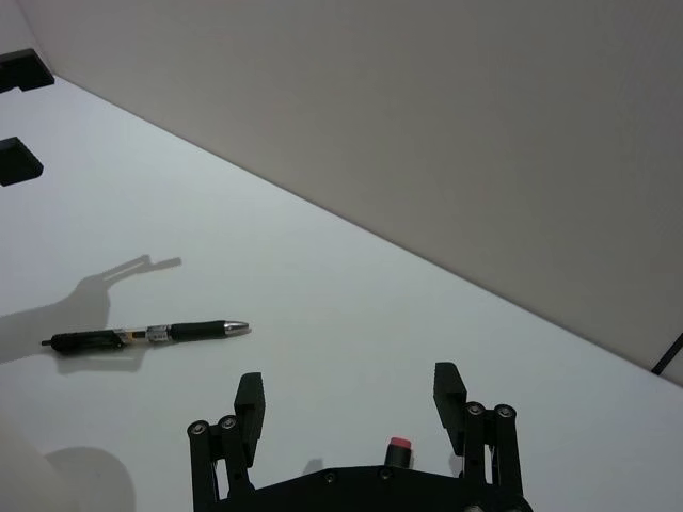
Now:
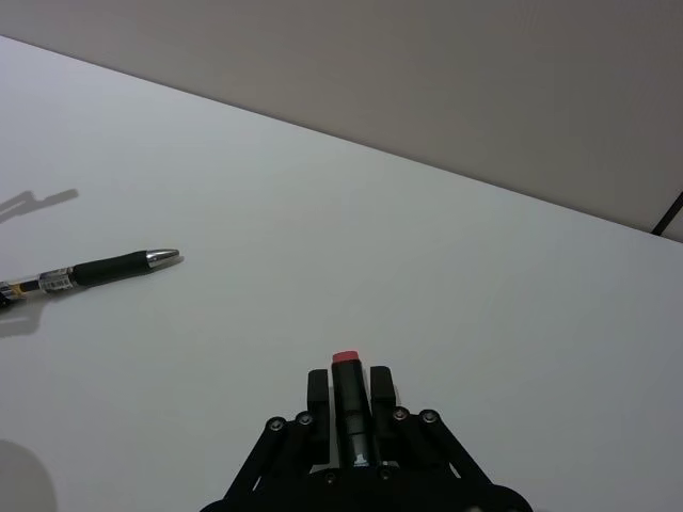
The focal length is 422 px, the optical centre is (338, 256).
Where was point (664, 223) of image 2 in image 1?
[663, 363]
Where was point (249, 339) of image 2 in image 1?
[291, 406]
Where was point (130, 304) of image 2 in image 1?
[207, 361]
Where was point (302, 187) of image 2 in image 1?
[353, 283]
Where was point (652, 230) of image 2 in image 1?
[652, 369]
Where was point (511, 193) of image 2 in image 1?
[530, 314]
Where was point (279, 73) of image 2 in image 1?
[349, 186]
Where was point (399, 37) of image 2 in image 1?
[444, 181]
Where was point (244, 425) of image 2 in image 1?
[276, 475]
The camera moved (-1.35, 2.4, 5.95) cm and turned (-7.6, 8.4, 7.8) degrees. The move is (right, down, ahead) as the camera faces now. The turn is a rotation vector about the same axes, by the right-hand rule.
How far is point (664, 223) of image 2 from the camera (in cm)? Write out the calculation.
Match in image 1: (663, 363)
Lens distortion: small
With the camera's turn undone = (663, 363) rotated by (7.6, -8.4, -7.8) degrees = (576, 262)
Parallax in x = 576 - 664 = -88 px
Pixels from centre = 576 - 338 = 238 px
Depth = (focal length · move right - pixels from centre · move ahead) / parallax = (422 · (-1.35) - 238 · 5.95) / (-88) = (-569.7 - 1416.1) / (-88) = -1985.8 / (-88) = 22.6 cm
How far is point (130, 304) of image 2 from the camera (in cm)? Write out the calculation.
Match in image 1: (207, 361)
Lens distortion: small
With the camera's turn undone = (207, 361) rotated by (7.6, -8.4, -7.8) degrees = (153, 329)
Parallax in y = 329 - 304 = 25 px
Pixels from centre = 329 - 256 = 73 px
Depth = (focal length · move down - pixels from centre · move ahead) / parallax = (422 · 2.4 - 73 · 5.95) / 25 = (1012.8 - 434.35) / 25 = 578.45 / 25 = 23.1 cm
